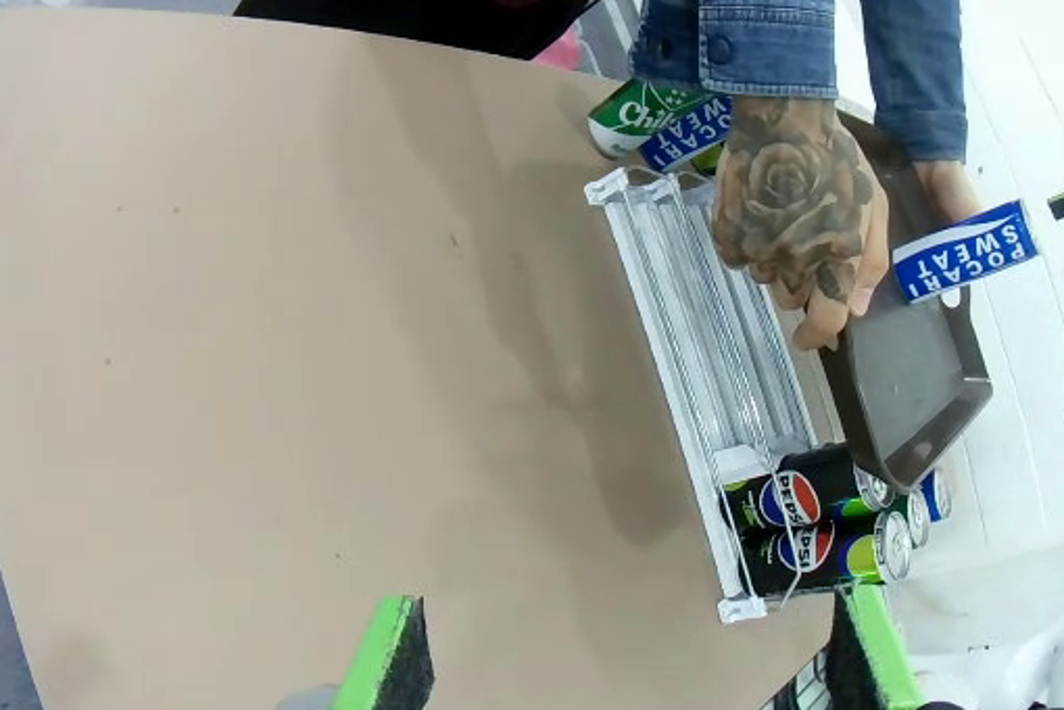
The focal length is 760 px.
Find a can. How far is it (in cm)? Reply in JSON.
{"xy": [639, 109], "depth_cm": 59.7}
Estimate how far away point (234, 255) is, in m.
0.399
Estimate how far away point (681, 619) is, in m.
0.552
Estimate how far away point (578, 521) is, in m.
0.510
